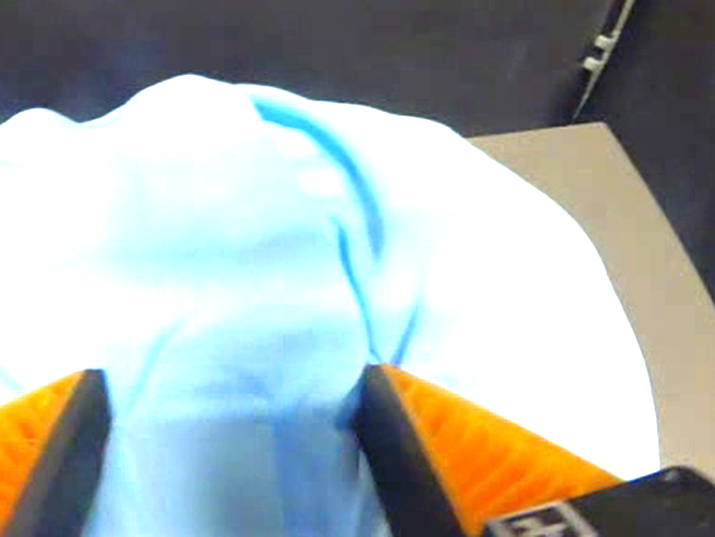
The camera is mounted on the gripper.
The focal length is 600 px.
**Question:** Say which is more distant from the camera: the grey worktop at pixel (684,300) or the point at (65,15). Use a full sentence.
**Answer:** Of the grey worktop at pixel (684,300) and the point at (65,15), the more remote from the camera is the point at (65,15).

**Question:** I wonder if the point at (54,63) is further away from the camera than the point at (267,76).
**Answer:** No.

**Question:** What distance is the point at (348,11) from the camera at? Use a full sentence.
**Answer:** Relative to the camera, the point at (348,11) sits at a depth of 53.1 centimeters.

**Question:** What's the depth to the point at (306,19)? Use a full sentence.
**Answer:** Looking through the camera, the point at (306,19) is about 52.6 centimeters away.

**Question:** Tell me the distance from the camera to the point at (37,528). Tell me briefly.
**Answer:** The point at (37,528) is at a depth of 8.2 centimeters.

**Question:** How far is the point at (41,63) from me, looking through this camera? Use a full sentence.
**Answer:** The distance from the camera to the point at (41,63) is 48.7 centimeters.

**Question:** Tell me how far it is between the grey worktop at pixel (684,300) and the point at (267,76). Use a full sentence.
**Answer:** The grey worktop at pixel (684,300) and the point at (267,76) sit about 49.3 centimeters from each other.

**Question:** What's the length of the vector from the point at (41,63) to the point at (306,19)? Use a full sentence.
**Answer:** As the crow flies, the point at (41,63) to the point at (306,19) is 26.7 centimeters.

